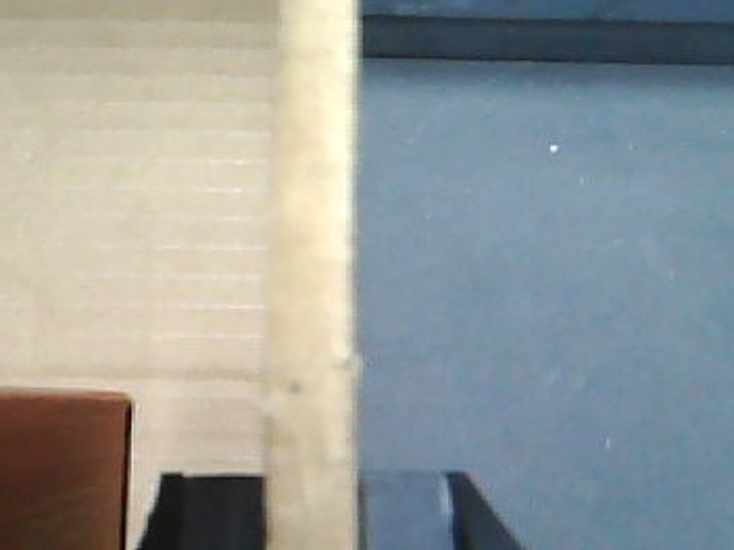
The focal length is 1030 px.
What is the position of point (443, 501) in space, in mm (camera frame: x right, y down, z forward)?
(7, 21, 97)

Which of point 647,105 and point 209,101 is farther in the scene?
point 647,105

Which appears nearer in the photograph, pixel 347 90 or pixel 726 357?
pixel 347 90

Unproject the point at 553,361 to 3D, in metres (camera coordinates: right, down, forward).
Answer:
(0.110, 0.051, 0.617)

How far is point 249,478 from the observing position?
103 mm

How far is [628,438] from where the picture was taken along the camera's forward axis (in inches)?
23.21

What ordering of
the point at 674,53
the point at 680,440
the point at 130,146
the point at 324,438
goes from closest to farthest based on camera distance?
the point at 324,438, the point at 130,146, the point at 680,440, the point at 674,53

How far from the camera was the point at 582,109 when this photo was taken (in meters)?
0.718

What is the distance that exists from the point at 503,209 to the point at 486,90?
0.096 m

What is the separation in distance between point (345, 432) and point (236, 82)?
22.1 cm

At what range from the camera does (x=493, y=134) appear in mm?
703

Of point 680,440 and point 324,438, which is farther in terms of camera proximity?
point 680,440

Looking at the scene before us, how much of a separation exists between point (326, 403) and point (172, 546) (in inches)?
1.09

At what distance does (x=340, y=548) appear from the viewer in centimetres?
7.7

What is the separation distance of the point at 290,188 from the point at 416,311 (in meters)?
0.554

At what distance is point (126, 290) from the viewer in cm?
27.6

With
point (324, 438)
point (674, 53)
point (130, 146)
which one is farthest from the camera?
point (674, 53)

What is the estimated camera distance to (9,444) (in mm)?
156

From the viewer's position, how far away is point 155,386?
0.887ft

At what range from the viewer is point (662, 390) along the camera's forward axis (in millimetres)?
605

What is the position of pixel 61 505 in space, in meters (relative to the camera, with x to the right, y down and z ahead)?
(-0.055, 0.042, 0.184)

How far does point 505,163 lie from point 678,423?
20.4cm

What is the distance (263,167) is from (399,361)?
1.116 ft
